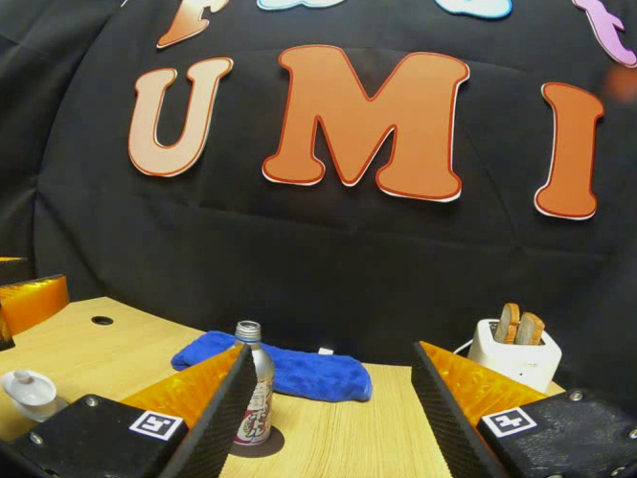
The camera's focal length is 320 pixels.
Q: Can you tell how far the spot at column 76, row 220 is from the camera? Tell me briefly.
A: The camera sees the spot at column 76, row 220 at a depth of 0.594 m.
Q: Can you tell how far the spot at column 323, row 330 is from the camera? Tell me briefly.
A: The camera sees the spot at column 323, row 330 at a depth of 0.549 m.
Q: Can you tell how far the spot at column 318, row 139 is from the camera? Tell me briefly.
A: The camera sees the spot at column 318, row 139 at a depth of 0.501 m.
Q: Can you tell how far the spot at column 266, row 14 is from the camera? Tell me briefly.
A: The camera sees the spot at column 266, row 14 at a depth of 0.511 m.
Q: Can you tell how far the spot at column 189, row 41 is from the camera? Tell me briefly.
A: The camera sees the spot at column 189, row 41 at a depth of 0.537 m.
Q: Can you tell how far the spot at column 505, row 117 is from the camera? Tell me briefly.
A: The camera sees the spot at column 505, row 117 at a depth of 0.433 m.
